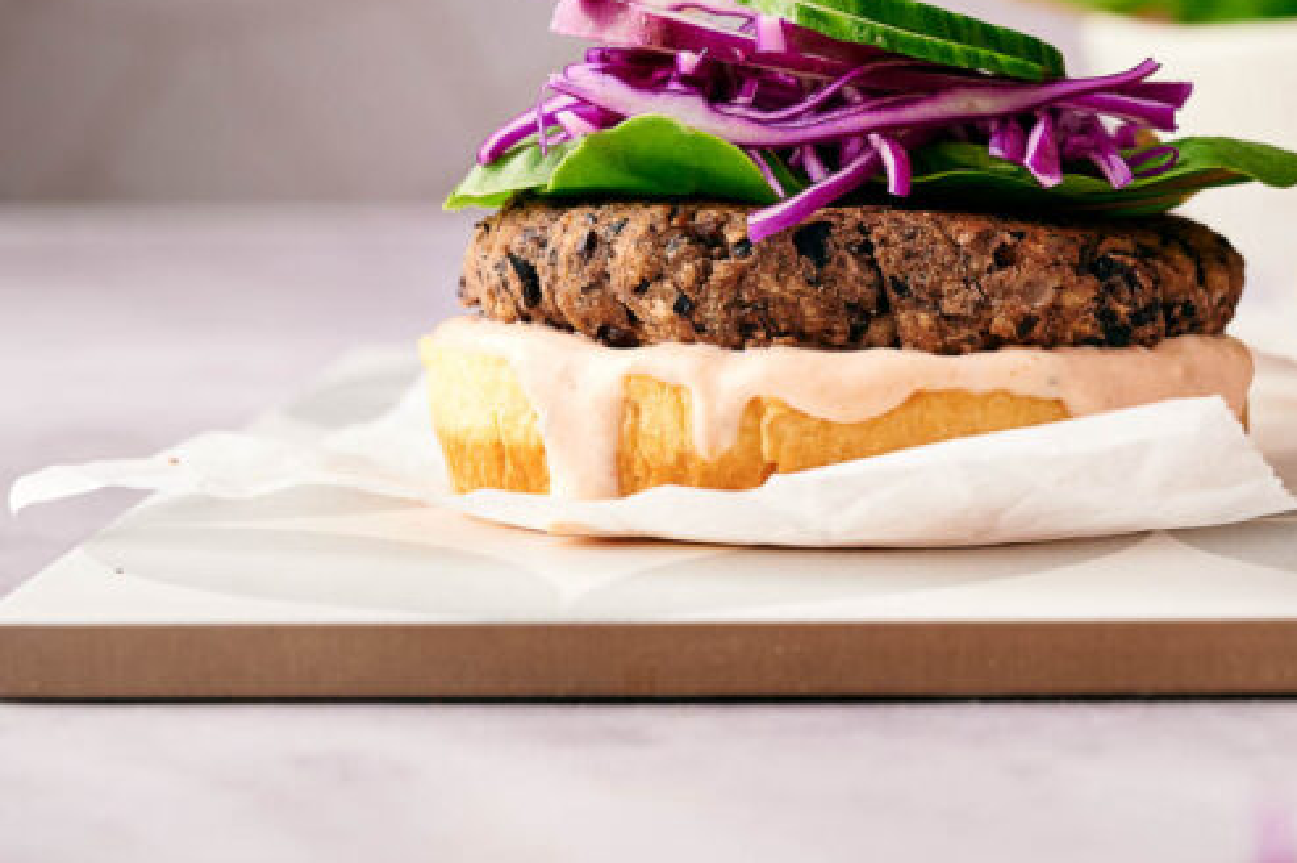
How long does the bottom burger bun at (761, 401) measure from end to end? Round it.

10 centimetres

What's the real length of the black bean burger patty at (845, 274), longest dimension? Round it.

10 centimetres

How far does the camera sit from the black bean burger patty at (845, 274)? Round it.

50 centimetres

